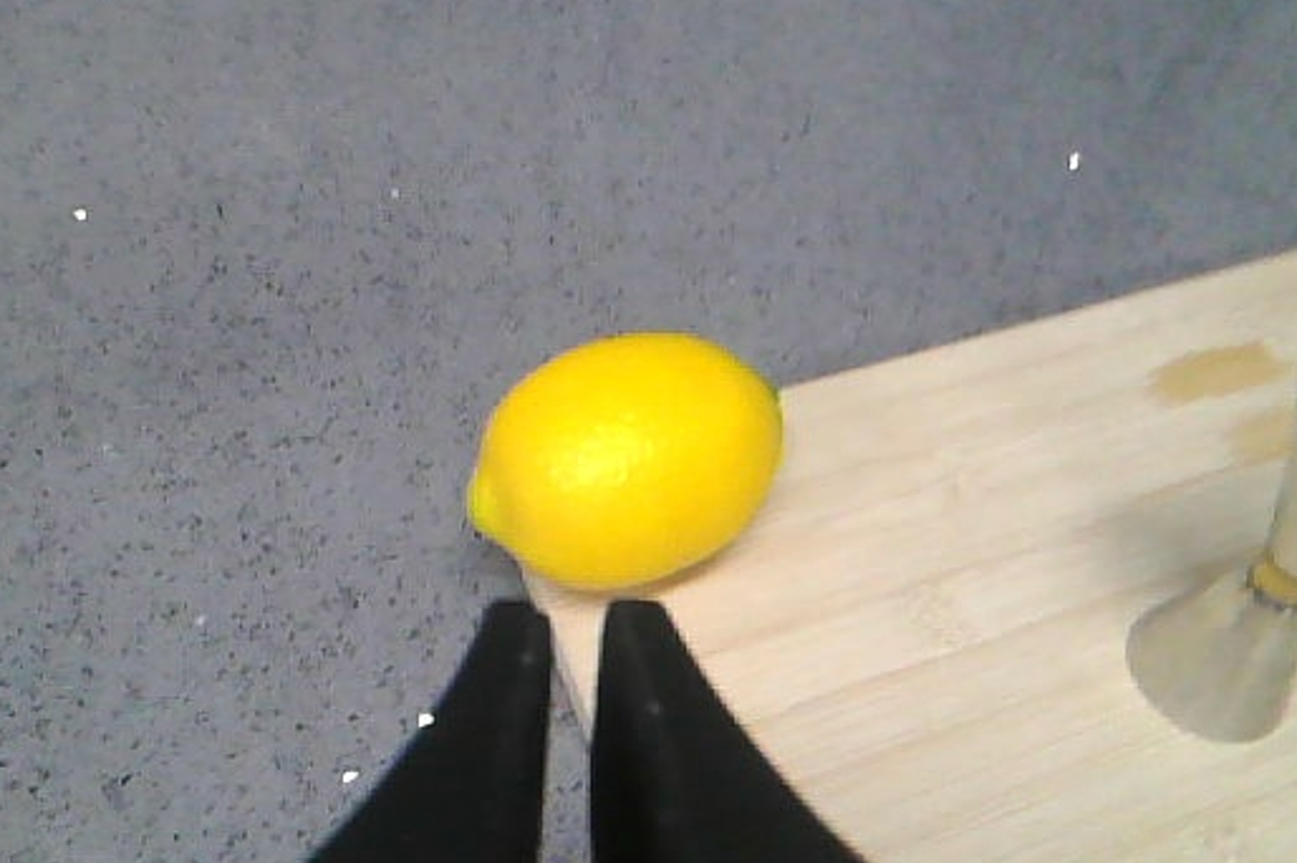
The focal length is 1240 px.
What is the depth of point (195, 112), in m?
0.509
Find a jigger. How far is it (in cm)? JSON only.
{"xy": [1214, 657], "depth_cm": 31.8}
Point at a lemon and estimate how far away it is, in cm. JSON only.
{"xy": [632, 455], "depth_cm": 30.7}
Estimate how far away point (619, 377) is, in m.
0.318
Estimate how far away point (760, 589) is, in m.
0.351
